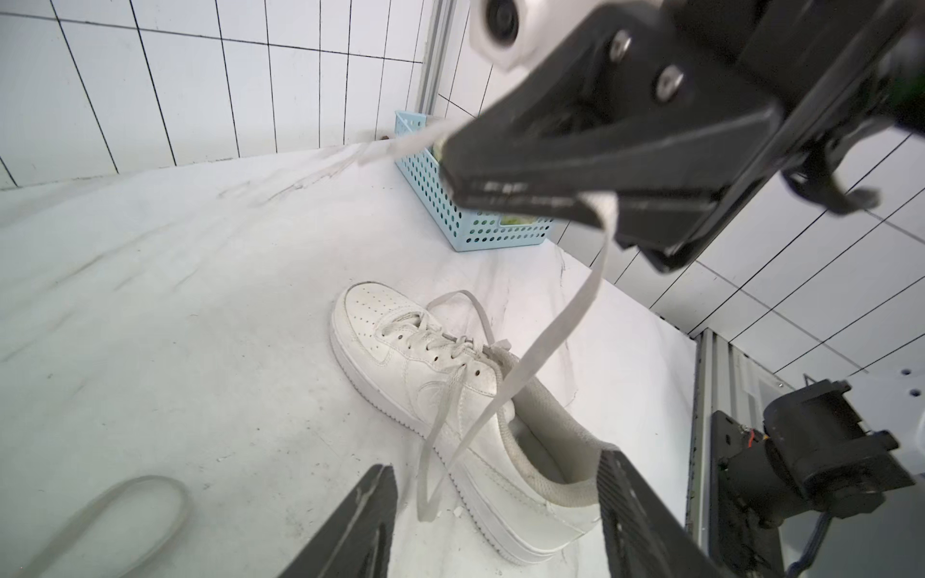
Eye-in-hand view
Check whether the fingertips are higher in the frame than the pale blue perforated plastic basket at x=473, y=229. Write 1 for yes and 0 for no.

0.

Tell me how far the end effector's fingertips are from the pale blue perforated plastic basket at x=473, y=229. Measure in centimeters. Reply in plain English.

About 38.8 cm from the pale blue perforated plastic basket at x=473, y=229.

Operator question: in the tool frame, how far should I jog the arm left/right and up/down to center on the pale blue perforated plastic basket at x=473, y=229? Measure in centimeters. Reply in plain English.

To line the gripper up with the pale blue perforated plastic basket at x=473, y=229 in its own frame, it should move 0.6 cm to the left and 4.8 cm down.

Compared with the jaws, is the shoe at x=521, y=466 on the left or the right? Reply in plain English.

Right, that's it.

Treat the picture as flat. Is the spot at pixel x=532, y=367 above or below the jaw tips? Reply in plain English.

In the picture, the spot at pixel x=532, y=367 is above the jaw tips.

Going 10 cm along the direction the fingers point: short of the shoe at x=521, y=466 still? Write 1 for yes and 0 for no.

0

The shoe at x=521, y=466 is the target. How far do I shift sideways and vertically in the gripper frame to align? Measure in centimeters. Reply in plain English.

The sideways and vertical offset from the gripper's axis to the shoe at x=521, y=466 is 2.7 cm to the right and 9.4 cm down.

